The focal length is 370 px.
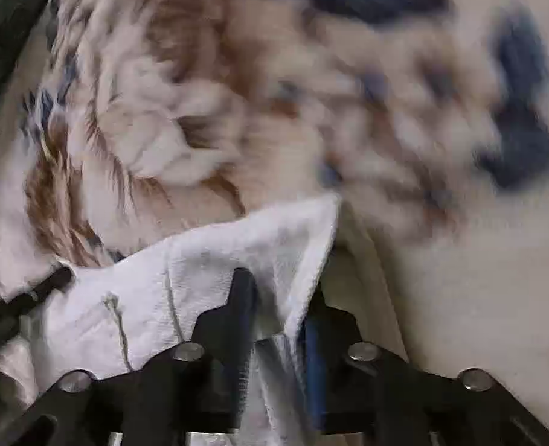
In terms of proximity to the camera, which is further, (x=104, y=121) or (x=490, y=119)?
(x=104, y=121)

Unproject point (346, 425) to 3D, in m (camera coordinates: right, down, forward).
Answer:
(0.015, 0.045, 0.073)

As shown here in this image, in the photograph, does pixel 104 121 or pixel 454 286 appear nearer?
pixel 454 286

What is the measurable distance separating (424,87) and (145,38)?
0.523ft

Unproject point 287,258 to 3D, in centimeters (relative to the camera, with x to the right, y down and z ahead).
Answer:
(0.4, 1.1, 12.1)

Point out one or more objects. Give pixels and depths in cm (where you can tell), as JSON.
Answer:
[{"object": "pants", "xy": [217, 268]}, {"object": "blanket", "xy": [519, 257], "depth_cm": 10.6}]

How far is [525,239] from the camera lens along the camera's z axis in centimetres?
10.4

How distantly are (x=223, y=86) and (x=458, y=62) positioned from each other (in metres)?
0.103

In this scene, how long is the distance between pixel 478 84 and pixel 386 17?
0.042 meters

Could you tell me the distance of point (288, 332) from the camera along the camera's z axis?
114 mm

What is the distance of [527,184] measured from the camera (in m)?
0.102

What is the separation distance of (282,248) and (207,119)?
0.083 m

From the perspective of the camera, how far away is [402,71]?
119 mm

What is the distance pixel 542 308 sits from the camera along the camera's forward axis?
0.102 metres

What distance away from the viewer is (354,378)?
80mm

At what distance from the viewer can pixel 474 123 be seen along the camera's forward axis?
109 mm

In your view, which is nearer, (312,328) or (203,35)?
(312,328)

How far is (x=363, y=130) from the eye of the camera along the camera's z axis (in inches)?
5.17
